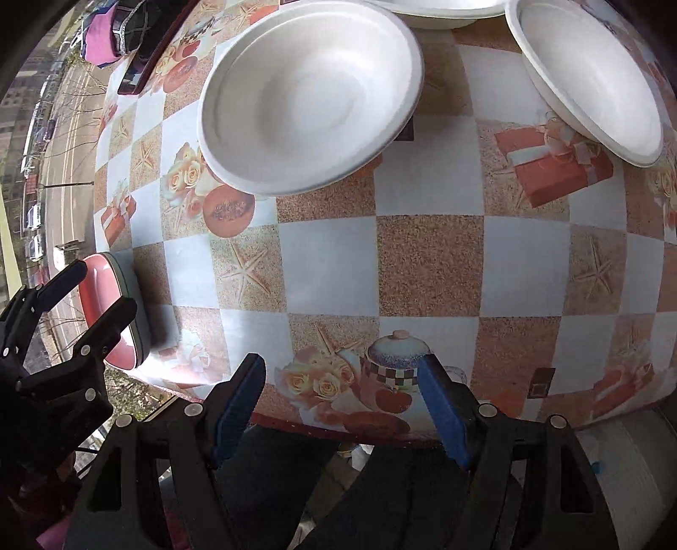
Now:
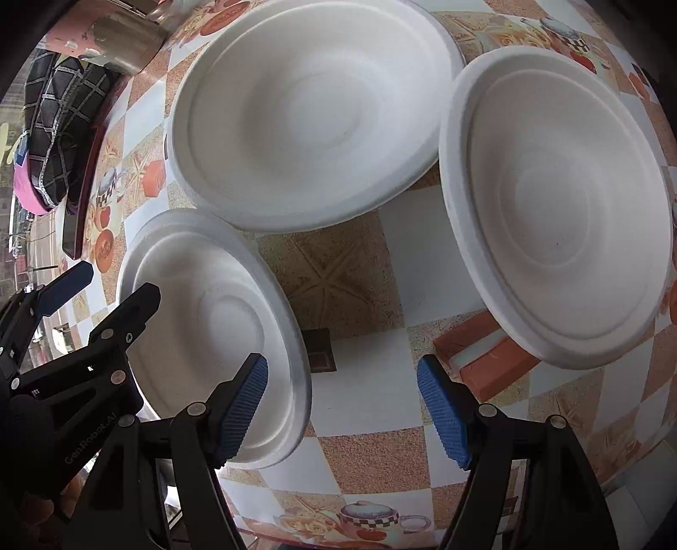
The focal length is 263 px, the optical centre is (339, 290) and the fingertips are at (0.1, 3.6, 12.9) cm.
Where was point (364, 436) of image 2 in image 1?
[426, 217]
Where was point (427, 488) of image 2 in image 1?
[475, 315]
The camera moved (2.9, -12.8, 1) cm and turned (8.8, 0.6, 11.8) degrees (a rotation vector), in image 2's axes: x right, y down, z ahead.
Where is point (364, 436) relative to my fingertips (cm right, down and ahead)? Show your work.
Same point in image 1: (426, 217)
Lens distortion: too large to triangulate
Depth ~ 15.4 cm
Right of the camera ~ 1.6 cm
Down from the camera ~ 9.6 cm
From the fingertips = (right, down, depth) - fingertips = (1.6, 9.6, 15.4) - (0.1, 3.6, 12.9) = (1.5, 6.0, 2.5) cm
Would the fingertips close on that exact spot? no
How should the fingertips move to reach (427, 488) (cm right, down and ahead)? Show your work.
Same point in image 1: (475, 315)
Lens distortion: too large to triangulate
Depth ~ 15.0 cm
Right of the camera ~ 6.7 cm
Down from the camera ~ 15.1 cm
From the fingertips = (right, down, depth) - fingertips = (6.7, 15.1, 15.0) - (0.1, 3.6, 12.9) = (6.6, 11.5, 2.1) cm
Would the fingertips close on that exact spot? no
